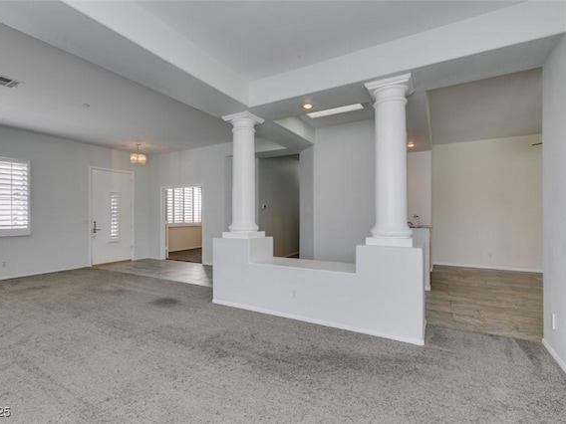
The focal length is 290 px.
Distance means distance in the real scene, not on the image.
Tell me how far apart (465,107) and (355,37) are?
288 centimetres

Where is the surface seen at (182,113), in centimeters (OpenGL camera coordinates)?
(-165, 161, -473)

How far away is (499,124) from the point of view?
18.3ft

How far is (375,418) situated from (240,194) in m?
2.89

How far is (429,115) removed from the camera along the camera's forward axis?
4.90 metres

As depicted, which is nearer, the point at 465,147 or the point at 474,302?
the point at 474,302

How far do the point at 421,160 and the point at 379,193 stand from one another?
3.84 m

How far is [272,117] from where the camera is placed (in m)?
4.08

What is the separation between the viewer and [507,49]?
2.47 m

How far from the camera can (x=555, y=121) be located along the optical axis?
8.07 feet

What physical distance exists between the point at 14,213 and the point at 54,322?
140 inches

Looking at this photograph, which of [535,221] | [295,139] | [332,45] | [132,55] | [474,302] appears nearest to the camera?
[132,55]

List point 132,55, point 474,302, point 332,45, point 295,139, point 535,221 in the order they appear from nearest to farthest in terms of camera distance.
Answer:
point 132,55
point 332,45
point 474,302
point 295,139
point 535,221

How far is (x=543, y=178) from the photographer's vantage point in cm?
273

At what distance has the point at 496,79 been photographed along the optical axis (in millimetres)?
3714

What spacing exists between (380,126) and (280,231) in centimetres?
546

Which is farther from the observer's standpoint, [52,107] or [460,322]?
[52,107]

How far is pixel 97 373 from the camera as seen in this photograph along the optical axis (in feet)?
7.13

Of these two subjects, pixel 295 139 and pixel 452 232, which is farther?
pixel 452 232

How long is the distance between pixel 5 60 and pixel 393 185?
4248 millimetres

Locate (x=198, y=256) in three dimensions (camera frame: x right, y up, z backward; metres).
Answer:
(-2.48, -1.30, -8.46)

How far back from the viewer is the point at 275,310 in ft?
11.6

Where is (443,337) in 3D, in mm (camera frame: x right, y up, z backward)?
(1568, -1234, -2917)
